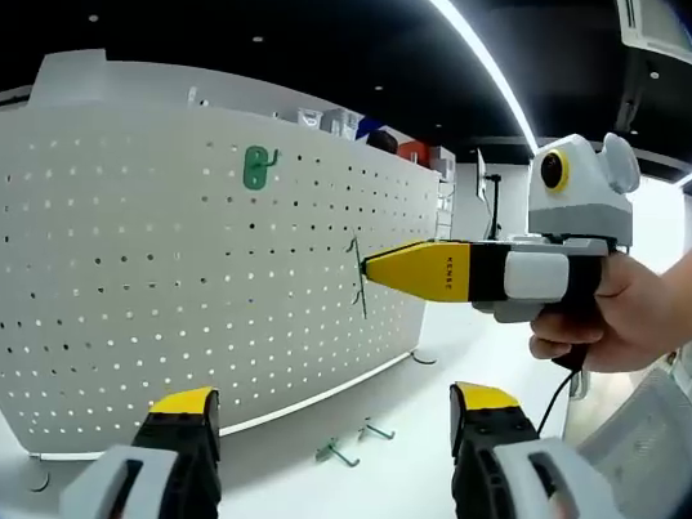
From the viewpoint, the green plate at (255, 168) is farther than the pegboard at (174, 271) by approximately 3.8 centimetres.
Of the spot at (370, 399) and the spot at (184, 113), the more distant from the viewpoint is the spot at (370, 399).
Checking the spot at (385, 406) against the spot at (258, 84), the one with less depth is the spot at (385, 406).
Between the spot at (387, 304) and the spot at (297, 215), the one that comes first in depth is the spot at (297, 215).
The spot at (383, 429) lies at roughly 31.9 centimetres from the camera.
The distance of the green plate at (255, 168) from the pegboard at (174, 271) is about 12.8 centimetres.
